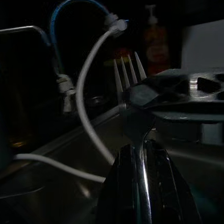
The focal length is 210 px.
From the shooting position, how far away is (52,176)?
43.3cm

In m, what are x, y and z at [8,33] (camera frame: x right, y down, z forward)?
(-0.176, -0.133, 0.350)

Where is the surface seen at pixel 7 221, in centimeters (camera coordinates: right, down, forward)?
(-12.6, 13.2, 25.3)

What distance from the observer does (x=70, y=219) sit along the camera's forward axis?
431 millimetres

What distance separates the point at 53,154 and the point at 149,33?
48.9 centimetres

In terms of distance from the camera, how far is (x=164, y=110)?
0.086 meters

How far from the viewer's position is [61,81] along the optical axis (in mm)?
520

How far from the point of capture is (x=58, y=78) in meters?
0.524

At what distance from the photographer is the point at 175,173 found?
0.078 metres

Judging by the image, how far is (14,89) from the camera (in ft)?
1.419

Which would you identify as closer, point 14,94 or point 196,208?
point 196,208

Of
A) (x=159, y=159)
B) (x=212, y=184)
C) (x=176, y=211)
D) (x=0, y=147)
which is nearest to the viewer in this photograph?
(x=176, y=211)

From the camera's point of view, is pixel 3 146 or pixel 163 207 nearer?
pixel 163 207

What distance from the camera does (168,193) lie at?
0.226ft

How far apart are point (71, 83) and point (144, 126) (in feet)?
1.509

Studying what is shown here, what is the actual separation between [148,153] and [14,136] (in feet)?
1.388

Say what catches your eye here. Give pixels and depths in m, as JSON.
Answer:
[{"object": "fork", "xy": [138, 127], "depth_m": 0.091}]

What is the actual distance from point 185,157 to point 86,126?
376mm
